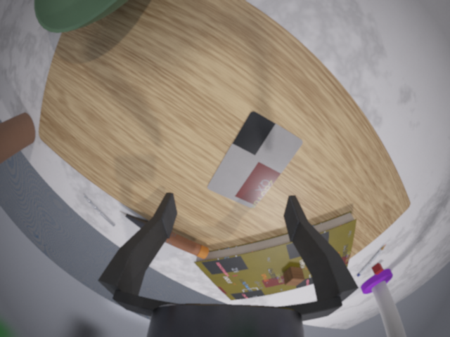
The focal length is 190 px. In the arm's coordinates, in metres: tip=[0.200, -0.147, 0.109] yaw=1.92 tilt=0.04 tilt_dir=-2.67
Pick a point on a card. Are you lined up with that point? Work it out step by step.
Card: at (254, 161)
Going straight down, the gripper lands at: (231, 176)
Gap right in the picture ≈ 0.020 m
Gap up in the picture ≈ 0.016 m
Picture right, in the arm's axes = (cos(yaw), sin(yaw)) = (cos(1.92), sin(1.92)) = (-0.342, 0.940)
Picture up, in the arm's axes = (-sin(yaw), cos(yaw)) = (-0.940, -0.342)
Move = gap right × picture right + gap up × picture up = 0.020 × (-0.342, 0.940) + 0.016 × (-0.940, -0.342) = (-0.022, 0.013) m
Goal = tip + move = (0.200, -0.147) + (-0.022, 0.013) = (0.178, -0.134) m
Distance to move = √((-0.022)² + 0.013²) = 0.026 m
Lined up (within 0.02 m)? 0.026 ≥ 0.02, so no
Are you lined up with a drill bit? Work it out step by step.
Drill bit: at (100, 212)
Going straight down, the gripper lands at: (231, 176)
Gap right in the picture ≈ -0.173 m
Gap up in the picture ≈ -0.063 m
Picture right, in the arm's axes = (cos(yaw), sin(yaw)) = (cos(1.92), sin(1.92)) = (-0.342, 0.940)
Picture up, in the arm's axes = (-sin(yaw), cos(yaw)) = (-0.940, -0.342)
Move = gap right × picture right + gap up × picture up = -0.173 × (-0.342, 0.940) + (-0.063) × (-0.940, -0.342) = (0.118, -0.141) m
Goal = tip + move = (0.200, -0.147) + (0.118, -0.141) = (0.318, -0.288) m
Distance to move = √(0.118² + (-0.141)²) = 0.184 m
Lined up (within 0.02 m)? 0.184 ≥ 0.02, so no
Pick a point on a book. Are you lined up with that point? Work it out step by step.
Book: at (271, 261)
Going straight down, the gripper lands at: (231, 176)
Gap right in the picture ≈ 0.053 m
Gap up in the picture ≈ -0.117 m
Picture right, in the arm's axes = (cos(yaw), sin(yaw)) = (cos(1.92), sin(1.92)) = (-0.342, 0.940)
Picture up, in the arm's axes = (-sin(yaw), cos(yaw)) = (-0.940, -0.342)
Move = gap right × picture right + gap up × picture up = 0.053 × (-0.342, 0.940) + (-0.117) × (-0.940, -0.342) = (0.092, 0.090) m
Goal = tip + move = (0.200, -0.147) + (0.092, 0.090) = (0.292, -0.057) m
Distance to move = √(0.092² + 0.090²) = 0.129 m
Lined up (within 0.02 m)? 0.129 ≥ 0.02, so no
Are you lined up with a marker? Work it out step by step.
Marker: at (175, 239)
Going straight down, the gripper lands at: (231, 176)
Gap right in the picture ≈ -0.064 m
Gap up in the picture ≈ -0.083 m
Picture right, in the arm's axes = (cos(yaw), sin(yaw)) = (cos(1.92), sin(1.92)) = (-0.342, 0.940)
Picture up, in the arm's axes = (-sin(yaw), cos(yaw)) = (-0.940, -0.342)
Move = gap right × picture right + gap up × picture up = -0.064 × (-0.342, 0.940) + (-0.083) × (-0.940, -0.342) = (0.100, -0.032) m
Goal = tip + move = (0.200, -0.147) + (0.100, -0.032) = (0.300, -0.179) m
Distance to move = √(0.100² + (-0.032)²) = 0.105 m
Lined up (within 0.02 m)? 0.105 ≥ 0.02, so no
